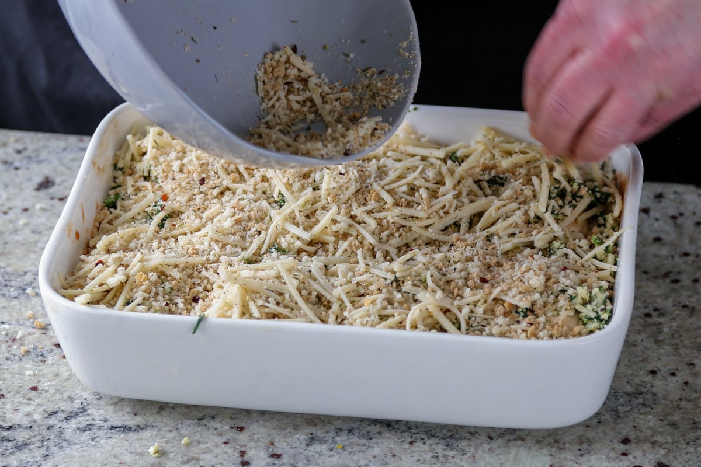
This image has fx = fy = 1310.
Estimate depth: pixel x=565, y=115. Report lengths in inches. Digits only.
26.5
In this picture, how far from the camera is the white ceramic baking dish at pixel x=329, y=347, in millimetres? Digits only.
688
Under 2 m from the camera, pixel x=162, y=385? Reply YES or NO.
YES.
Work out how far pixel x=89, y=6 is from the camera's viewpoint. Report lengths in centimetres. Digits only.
61.1
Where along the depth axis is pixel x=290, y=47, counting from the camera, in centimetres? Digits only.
75.1
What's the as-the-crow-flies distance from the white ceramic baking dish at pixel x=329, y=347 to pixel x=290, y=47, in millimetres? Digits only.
180
